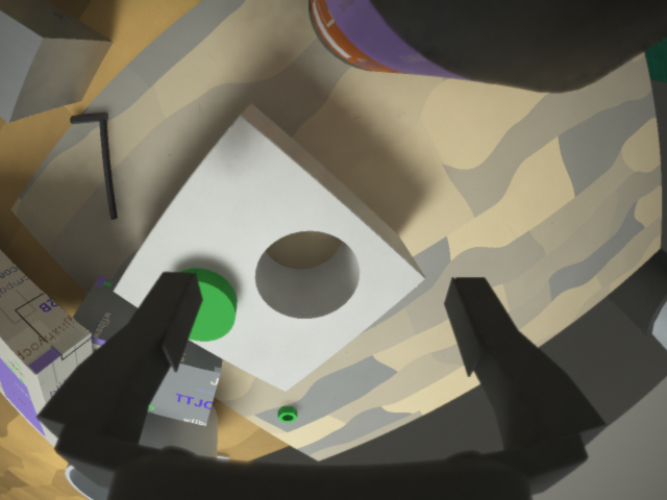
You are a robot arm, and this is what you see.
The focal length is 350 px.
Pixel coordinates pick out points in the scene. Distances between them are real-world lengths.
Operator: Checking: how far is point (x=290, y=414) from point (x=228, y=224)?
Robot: 0.171 meters
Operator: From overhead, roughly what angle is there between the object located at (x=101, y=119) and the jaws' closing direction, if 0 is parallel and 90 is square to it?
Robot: 86°
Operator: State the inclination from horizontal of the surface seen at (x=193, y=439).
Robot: 88°
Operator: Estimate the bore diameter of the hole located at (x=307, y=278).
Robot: 0.042 meters
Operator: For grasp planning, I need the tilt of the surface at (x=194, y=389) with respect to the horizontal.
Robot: 0°
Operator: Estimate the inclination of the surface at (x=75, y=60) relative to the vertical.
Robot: 0°
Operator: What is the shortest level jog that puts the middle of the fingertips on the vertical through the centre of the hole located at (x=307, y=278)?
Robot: 0.025 meters
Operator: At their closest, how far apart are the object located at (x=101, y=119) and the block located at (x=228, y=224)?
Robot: 0.019 meters
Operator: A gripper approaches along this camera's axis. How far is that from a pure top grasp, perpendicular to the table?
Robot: 30°
